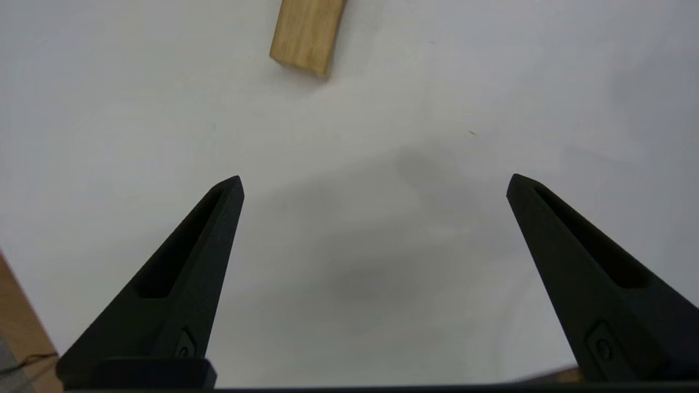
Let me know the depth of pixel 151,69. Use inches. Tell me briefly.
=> Roughly 7.9 inches from the viewpoint.
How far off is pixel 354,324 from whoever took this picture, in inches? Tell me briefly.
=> 9.1 inches from the camera.
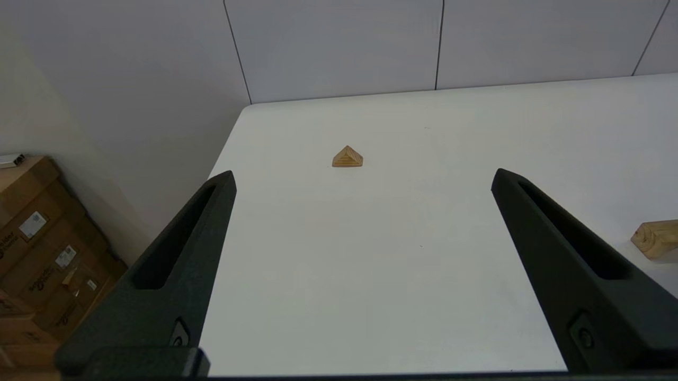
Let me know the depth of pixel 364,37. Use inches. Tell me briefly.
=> Roughly 25.7 inches from the viewpoint.
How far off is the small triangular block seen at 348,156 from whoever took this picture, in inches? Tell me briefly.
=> 21.1 inches from the camera.
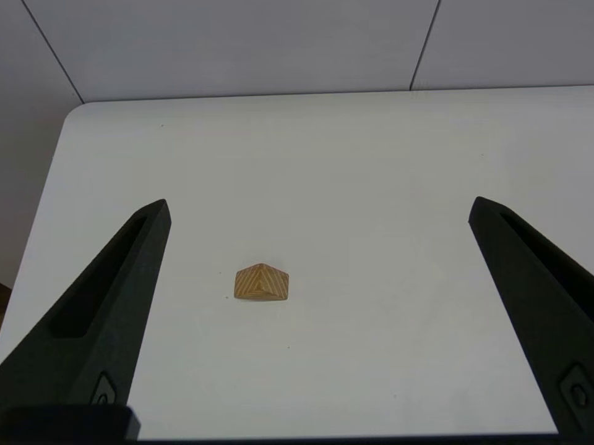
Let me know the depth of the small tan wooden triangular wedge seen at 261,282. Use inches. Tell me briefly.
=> Roughly 13.4 inches from the viewpoint.
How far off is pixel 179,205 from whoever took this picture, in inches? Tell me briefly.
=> 15.8 inches from the camera.
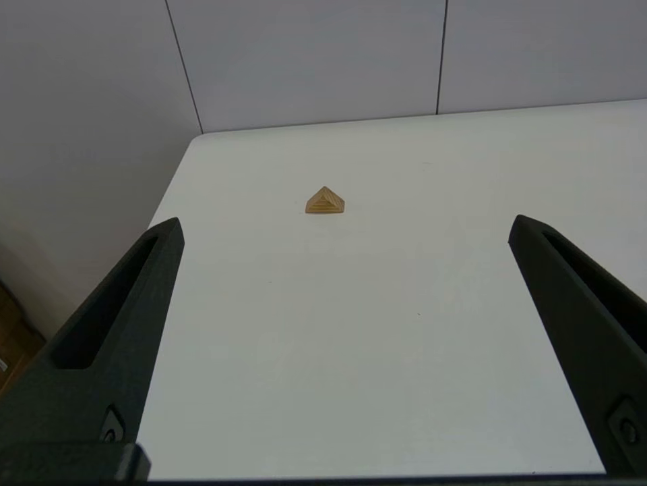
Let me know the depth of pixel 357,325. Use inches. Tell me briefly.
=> Roughly 15.9 inches from the viewpoint.
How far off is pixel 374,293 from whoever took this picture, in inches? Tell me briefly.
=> 17.0 inches from the camera.
